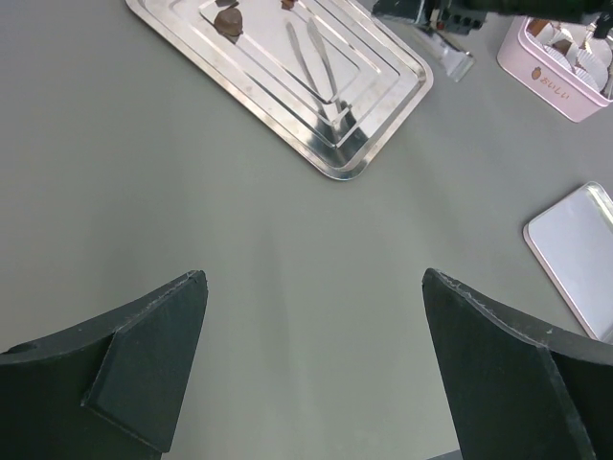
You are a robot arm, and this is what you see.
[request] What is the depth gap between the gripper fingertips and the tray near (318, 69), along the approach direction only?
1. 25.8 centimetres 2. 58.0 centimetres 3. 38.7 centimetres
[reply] 3. 38.7 centimetres
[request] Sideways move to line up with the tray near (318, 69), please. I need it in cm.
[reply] 0.4 centimetres to the right
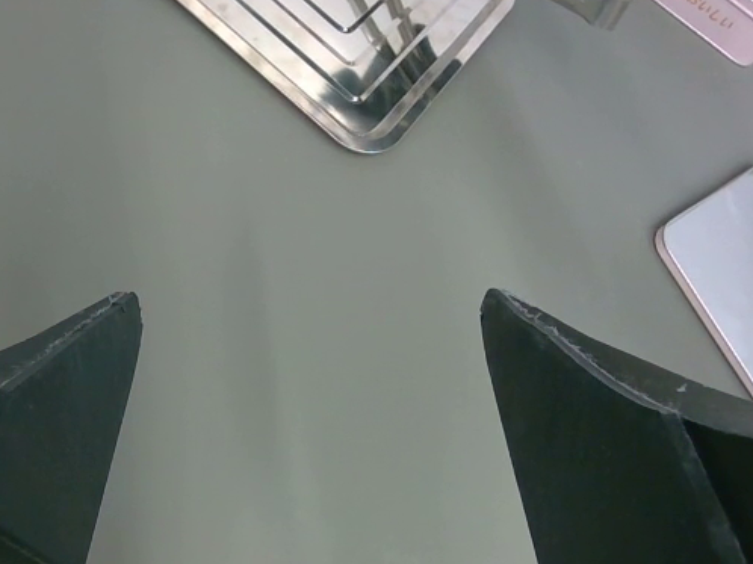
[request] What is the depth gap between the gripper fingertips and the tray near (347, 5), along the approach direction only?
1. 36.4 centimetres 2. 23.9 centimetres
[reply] 1. 36.4 centimetres
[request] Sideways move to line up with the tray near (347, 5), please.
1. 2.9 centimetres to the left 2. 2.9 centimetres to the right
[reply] 2. 2.9 centimetres to the right
